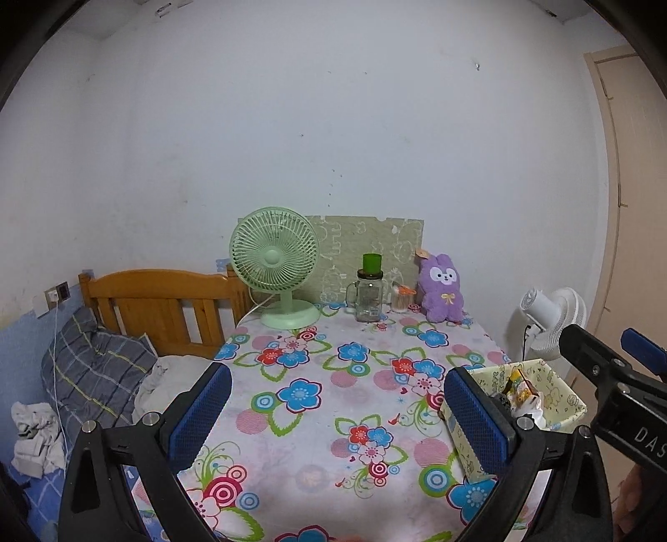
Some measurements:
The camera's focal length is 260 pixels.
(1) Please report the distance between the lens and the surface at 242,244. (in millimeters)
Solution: 568
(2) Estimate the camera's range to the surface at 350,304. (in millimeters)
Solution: 839
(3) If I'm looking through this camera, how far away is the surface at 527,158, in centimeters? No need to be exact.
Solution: 67
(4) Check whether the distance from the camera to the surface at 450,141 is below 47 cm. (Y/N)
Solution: N.
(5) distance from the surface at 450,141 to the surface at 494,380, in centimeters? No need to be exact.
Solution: 72
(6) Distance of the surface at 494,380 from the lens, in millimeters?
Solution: 349
